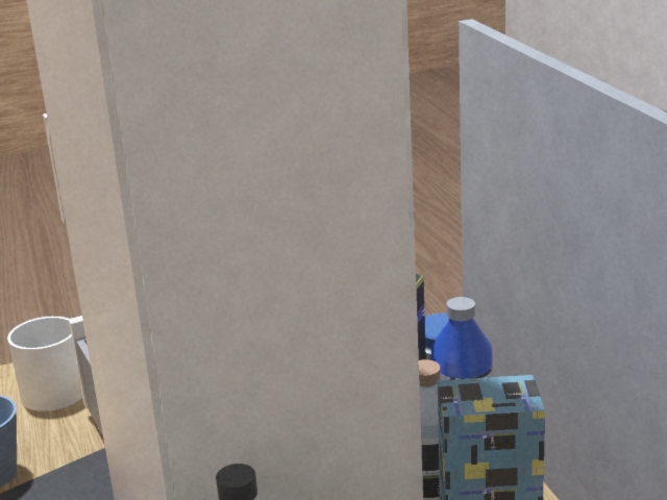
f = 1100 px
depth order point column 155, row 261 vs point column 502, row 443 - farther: point column 502, row 443
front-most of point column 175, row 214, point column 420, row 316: point column 175, row 214
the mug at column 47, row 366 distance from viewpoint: 133.5 cm
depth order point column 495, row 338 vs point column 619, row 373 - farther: point column 495, row 338
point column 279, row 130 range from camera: 82.5 cm
